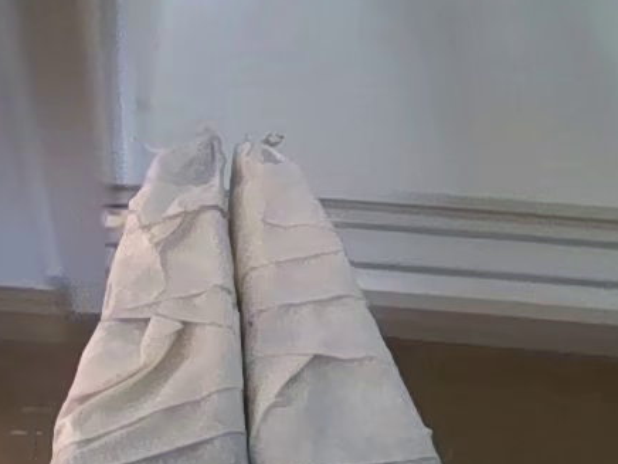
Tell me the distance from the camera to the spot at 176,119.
About 85.5 cm.
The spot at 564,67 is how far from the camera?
Estimated at 98.3 cm.
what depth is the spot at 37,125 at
It's roughly 58.9 cm from the lens.
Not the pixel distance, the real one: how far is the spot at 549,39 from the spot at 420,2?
Just about 13.4 cm.
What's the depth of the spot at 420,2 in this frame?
Around 100.8 cm.
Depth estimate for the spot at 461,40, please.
Maybe 98.6 cm.
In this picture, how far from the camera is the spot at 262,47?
94.7 cm from the camera.
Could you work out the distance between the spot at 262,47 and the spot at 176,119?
Around 14.5 cm.
